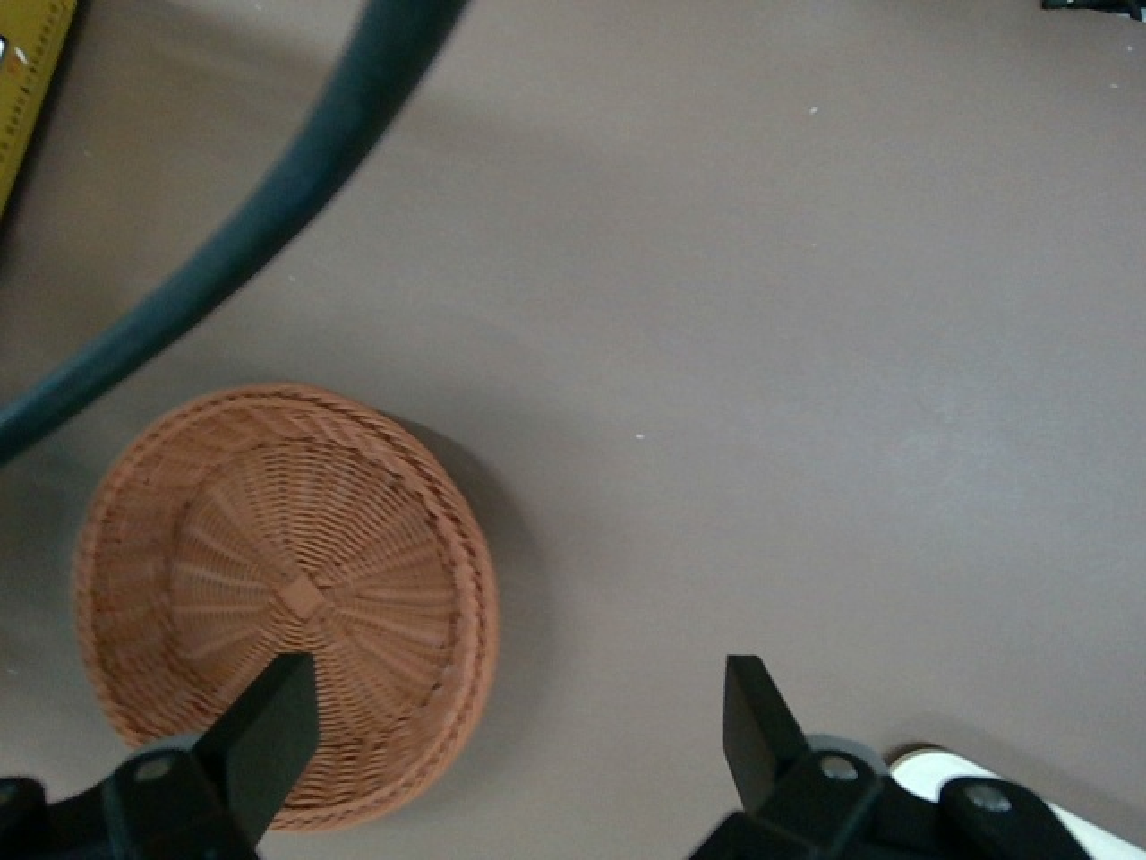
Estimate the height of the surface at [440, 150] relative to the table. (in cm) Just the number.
0.0
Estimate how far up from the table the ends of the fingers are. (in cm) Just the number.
30.5
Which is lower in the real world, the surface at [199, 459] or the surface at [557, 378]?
surface at [557, 378]
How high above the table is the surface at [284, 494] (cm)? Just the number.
1.5
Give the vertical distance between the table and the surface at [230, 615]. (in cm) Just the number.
1.5
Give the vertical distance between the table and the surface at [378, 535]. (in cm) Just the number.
1.7
